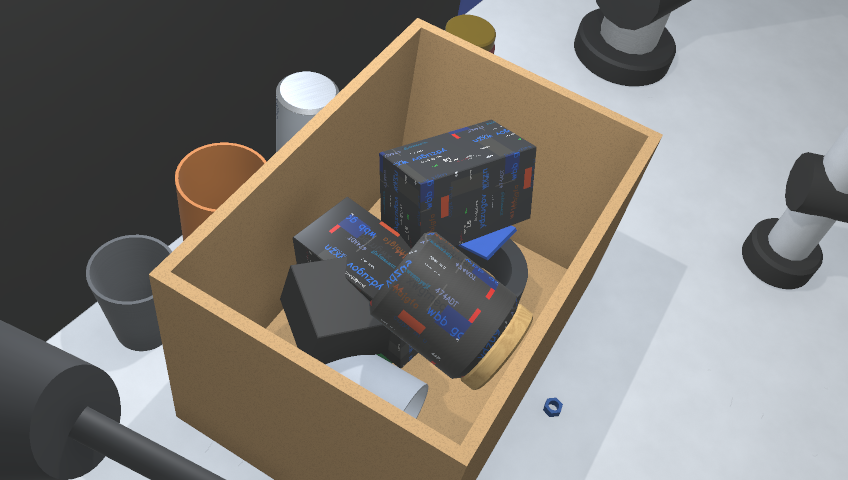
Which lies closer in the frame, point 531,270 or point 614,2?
point 531,270

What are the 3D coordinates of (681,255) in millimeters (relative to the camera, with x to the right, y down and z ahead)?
(296, 18, 982)

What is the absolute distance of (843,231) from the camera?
104.2cm

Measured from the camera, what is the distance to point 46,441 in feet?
0.949

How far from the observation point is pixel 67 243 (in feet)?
4.351

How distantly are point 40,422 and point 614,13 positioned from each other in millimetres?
963

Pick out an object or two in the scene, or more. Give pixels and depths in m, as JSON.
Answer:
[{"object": "cup", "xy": [128, 282], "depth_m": 0.812}, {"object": "nut", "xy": [555, 404], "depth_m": 0.835}]

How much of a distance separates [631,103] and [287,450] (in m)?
0.688

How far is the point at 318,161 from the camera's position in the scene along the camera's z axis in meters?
0.756

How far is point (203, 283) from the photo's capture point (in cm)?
66.8

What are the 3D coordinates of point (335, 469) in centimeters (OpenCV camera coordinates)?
(-6.9, 17.9, 66.5)

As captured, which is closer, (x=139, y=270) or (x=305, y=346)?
(x=305, y=346)

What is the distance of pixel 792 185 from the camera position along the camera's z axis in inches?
35.81

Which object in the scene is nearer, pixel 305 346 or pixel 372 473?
pixel 372 473

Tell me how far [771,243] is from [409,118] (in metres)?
0.430

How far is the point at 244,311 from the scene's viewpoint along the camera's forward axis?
772 mm

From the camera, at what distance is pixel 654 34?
1129 millimetres

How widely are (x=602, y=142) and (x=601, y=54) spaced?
1.239ft
